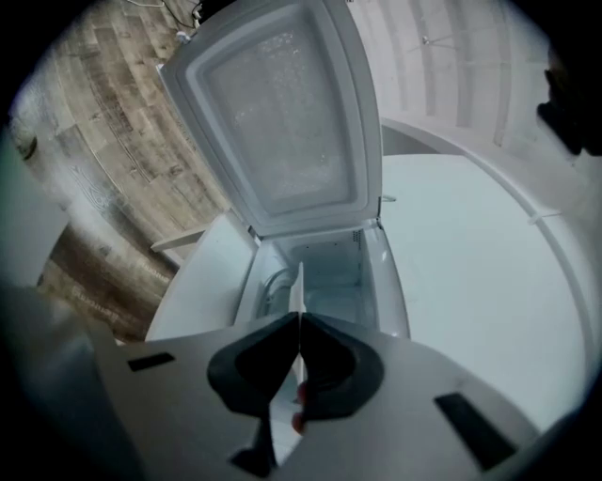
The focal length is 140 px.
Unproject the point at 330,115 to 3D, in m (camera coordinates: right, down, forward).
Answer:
(0.031, -0.143, 0.127)

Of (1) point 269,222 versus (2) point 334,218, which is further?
(1) point 269,222

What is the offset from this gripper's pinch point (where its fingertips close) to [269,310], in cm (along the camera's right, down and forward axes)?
(-5.2, 6.9, 12.9)

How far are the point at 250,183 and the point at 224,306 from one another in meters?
0.20

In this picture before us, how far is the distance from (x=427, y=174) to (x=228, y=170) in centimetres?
127.5

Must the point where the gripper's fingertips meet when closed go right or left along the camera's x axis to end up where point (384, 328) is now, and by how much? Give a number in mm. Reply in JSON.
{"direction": "right", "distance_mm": 98}

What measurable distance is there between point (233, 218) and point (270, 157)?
0.13 metres

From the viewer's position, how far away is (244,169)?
0.19m

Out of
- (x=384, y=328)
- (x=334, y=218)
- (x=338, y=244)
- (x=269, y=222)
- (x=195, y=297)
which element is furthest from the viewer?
(x=338, y=244)

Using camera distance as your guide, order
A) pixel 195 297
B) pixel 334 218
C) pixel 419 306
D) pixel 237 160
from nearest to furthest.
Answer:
pixel 195 297 < pixel 237 160 < pixel 334 218 < pixel 419 306

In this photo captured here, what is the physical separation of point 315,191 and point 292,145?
7.3 centimetres

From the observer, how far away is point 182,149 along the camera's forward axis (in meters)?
0.45

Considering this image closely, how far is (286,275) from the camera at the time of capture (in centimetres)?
30.1

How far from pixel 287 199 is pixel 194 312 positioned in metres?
0.21

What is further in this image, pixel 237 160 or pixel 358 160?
pixel 237 160

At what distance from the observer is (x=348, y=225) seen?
0.23 metres

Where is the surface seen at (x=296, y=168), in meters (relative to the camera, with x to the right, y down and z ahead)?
(-0.008, -0.102, 0.184)

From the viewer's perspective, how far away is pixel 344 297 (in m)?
0.42

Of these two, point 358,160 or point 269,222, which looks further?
point 269,222

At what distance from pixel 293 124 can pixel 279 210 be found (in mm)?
133

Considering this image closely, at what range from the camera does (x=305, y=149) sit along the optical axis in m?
0.16

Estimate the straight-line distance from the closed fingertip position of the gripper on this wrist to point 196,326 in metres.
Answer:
0.15

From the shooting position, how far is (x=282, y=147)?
0.16 meters

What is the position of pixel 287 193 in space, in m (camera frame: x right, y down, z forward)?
(-0.024, -0.076, 0.215)

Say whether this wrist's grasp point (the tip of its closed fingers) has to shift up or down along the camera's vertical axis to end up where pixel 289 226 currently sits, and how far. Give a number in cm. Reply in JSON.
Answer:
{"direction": "up", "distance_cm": 8.1}

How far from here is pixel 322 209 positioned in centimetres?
22.1

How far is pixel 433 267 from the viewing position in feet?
1.43
